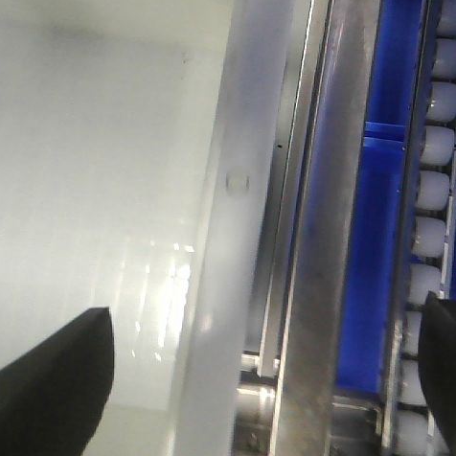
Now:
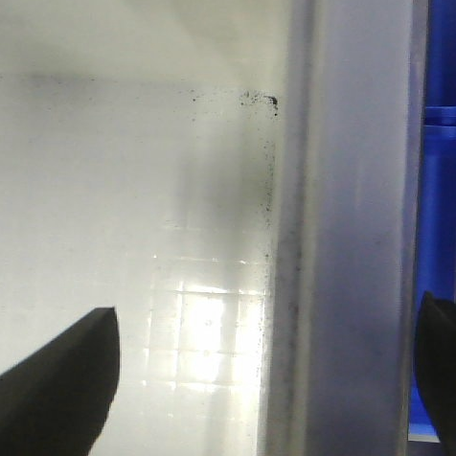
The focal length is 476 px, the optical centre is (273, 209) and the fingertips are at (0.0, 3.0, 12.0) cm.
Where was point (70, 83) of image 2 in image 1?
[81, 37]
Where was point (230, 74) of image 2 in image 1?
[215, 41]
